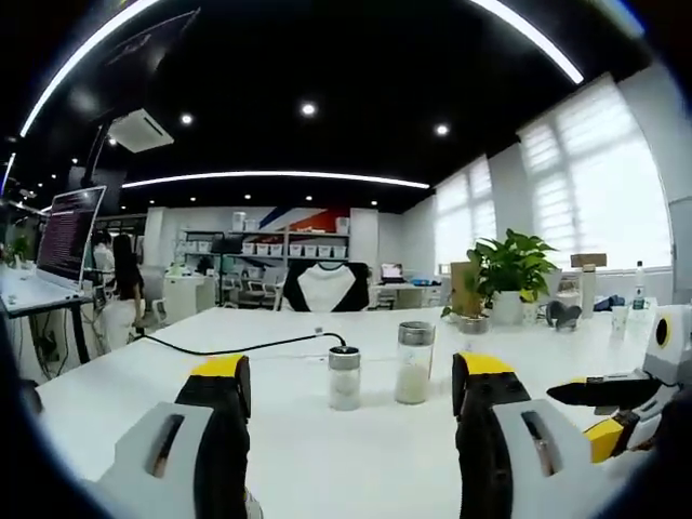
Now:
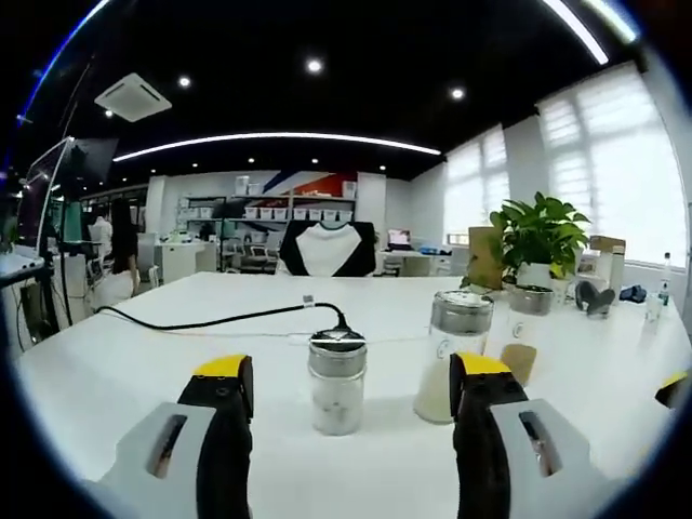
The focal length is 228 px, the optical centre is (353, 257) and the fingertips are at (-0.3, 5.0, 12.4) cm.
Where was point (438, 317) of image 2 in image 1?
[403, 337]
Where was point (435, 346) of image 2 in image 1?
[403, 355]
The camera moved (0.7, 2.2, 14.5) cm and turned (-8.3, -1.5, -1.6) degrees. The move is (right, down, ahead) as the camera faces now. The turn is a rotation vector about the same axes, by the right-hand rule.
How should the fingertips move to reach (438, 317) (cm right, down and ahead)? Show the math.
Match in image 1: (403, 337)
Lens distortion: too large to triangulate
Depth by eye: about 16.6 cm
Right of the camera: about 6.7 cm
Down from the camera: about 4.7 cm
Offset = (right, down, depth) - fingertips = (6.7, 4.7, 16.6) - (-0.3, 5.0, 12.4) = (7.0, -0.3, 4.2) cm
Would the fingertips close on that exact spot? no
